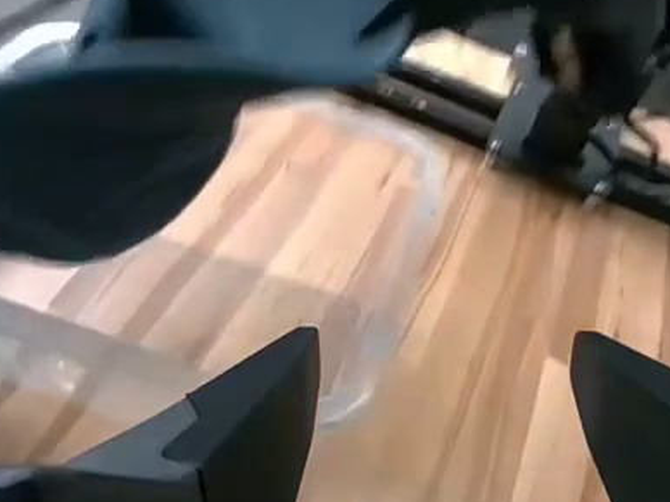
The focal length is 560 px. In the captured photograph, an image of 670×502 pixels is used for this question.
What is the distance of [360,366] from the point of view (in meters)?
0.398

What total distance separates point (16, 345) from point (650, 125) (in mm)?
653

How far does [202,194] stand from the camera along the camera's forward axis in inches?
19.18

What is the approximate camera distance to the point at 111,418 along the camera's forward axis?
0.364 m

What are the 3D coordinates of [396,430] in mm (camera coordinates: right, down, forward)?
(42, 120, 370)

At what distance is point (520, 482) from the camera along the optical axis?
1.160 feet

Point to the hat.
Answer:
[111, 111]

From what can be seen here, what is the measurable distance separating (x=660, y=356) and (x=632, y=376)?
0.413m

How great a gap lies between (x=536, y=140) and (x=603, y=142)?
0.075 m

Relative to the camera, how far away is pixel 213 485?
60 mm

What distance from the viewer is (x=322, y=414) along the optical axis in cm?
37.4

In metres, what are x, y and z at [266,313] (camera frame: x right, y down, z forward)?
(-0.049, 0.046, 0.420)

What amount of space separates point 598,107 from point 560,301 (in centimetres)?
23.8

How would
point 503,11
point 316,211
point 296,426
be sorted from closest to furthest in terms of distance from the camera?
1. point 296,426
2. point 503,11
3. point 316,211

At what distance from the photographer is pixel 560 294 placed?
45.3 centimetres

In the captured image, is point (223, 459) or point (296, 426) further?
point (296, 426)

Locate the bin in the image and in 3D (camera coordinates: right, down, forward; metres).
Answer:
(370,294), at (0.029, 0.034, 0.437)

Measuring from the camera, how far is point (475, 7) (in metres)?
0.204

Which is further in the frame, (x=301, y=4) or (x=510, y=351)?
(x=510, y=351)
